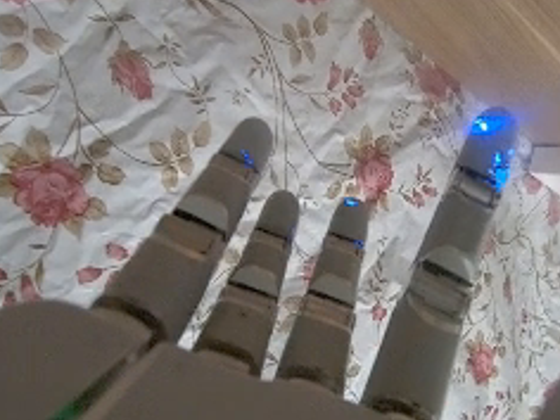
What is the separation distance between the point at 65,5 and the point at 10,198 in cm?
15.3

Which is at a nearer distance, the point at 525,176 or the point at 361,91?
the point at 361,91

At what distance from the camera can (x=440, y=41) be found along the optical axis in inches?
24.76

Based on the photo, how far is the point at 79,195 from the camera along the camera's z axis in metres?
0.49

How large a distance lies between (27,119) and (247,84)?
19.3cm

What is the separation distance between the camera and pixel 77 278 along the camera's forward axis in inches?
19.14

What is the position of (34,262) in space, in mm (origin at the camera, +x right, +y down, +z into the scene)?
(-200, 43, 477)

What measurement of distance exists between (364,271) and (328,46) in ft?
0.77

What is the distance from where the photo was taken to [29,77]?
1.563 ft

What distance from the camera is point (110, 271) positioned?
0.50 metres

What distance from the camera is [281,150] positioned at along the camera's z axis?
1.859ft

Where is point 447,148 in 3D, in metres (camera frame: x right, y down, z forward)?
(0.219, -0.073, 0.669)

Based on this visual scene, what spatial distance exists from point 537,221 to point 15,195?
703 mm

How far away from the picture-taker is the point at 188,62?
524 millimetres

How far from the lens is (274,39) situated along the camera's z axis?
0.56m

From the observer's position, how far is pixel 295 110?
573mm

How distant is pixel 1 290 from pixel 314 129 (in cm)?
32.0

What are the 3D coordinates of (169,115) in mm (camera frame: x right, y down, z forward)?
(-96, -78, 516)

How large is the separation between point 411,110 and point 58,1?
0.38 meters
